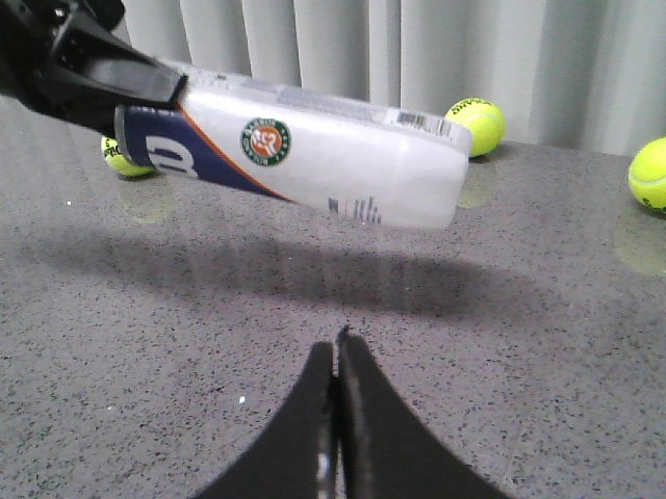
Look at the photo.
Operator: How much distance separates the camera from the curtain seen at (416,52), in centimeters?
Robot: ~65.3 centimeters
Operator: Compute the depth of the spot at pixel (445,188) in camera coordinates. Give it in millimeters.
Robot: ~278 millimeters
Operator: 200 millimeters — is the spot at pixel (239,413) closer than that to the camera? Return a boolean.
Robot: False
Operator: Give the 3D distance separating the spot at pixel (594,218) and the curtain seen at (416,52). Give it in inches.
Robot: ~12.3 inches
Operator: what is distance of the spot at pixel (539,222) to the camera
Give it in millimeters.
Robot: ~468 millimeters
